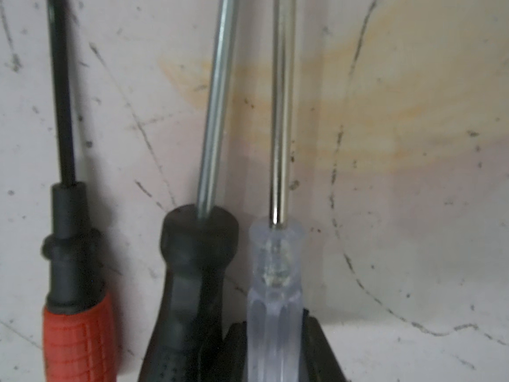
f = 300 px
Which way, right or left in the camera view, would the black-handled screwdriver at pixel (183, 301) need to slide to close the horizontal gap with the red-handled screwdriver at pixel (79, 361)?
Left.
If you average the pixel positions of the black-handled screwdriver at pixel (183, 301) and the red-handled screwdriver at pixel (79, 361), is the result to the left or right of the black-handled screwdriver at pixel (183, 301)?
Left.
